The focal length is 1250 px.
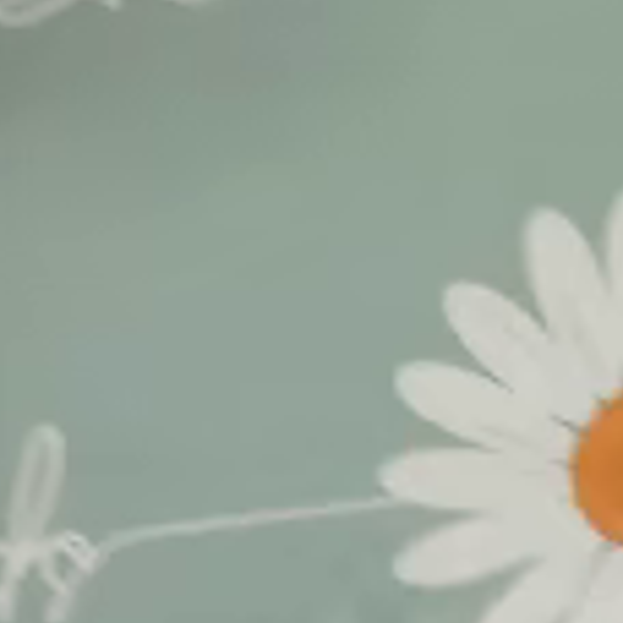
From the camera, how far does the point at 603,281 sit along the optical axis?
0.876 ft

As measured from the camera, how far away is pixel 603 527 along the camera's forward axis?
0.885 feet

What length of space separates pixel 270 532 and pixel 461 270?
7.0cm

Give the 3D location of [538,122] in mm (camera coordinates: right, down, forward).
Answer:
(47, -38, 266)

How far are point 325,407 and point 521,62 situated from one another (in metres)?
0.081

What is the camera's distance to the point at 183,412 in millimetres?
271

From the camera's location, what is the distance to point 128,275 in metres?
0.269

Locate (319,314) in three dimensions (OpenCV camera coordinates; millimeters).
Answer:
(2, 1, 269)

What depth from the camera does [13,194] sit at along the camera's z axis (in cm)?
26.9

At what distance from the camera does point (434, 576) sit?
0.272 meters

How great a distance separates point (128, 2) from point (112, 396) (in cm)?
8.0

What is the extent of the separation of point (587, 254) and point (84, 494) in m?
0.119

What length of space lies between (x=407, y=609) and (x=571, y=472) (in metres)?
0.047

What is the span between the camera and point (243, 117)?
0.267 meters

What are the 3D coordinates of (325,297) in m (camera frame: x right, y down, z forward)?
(0.003, -0.003, 0.269)

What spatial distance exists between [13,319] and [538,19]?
0.125 meters

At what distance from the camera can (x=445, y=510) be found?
27.1cm

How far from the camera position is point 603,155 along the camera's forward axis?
26.6cm
